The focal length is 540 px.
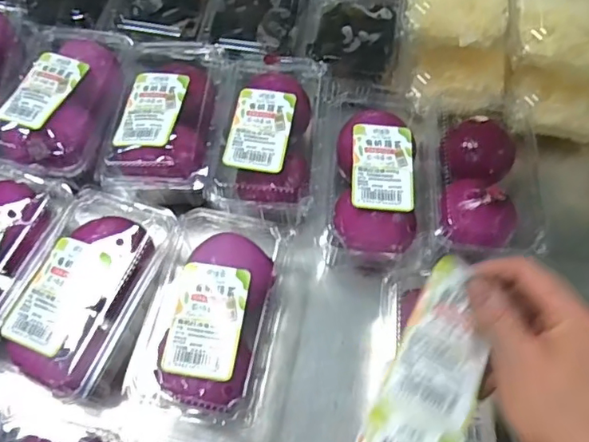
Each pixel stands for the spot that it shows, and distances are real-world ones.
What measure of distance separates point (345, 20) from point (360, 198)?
0.801 feet

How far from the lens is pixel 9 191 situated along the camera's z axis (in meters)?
0.48

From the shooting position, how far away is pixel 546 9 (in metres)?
0.53

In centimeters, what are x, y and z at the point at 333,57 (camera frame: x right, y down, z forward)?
(4.1, -17.5, 57.8)

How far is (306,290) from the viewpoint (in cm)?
52.4

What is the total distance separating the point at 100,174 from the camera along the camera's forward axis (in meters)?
0.51

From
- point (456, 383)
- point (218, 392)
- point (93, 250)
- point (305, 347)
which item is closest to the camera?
point (456, 383)

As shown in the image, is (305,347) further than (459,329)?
Yes

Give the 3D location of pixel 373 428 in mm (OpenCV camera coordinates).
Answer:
(44, 114, 298)

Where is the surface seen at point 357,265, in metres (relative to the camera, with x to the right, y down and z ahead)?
(0.062, 0.044, 0.530)

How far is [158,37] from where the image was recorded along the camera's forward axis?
1.971 ft

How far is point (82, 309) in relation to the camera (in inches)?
16.92

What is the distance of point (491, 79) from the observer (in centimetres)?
57.2

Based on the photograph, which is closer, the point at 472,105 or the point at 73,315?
the point at 73,315

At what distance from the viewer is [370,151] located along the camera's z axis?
0.50 meters

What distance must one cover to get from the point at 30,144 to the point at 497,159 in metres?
0.45

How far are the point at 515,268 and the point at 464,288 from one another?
3.2 centimetres

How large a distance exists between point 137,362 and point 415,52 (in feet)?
1.43

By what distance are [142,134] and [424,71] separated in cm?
30.6

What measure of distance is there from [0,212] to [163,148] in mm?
148

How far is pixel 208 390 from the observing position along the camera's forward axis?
1.330 ft

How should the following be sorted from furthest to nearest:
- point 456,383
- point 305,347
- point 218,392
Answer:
point 305,347 → point 218,392 → point 456,383

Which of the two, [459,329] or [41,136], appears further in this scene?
[41,136]
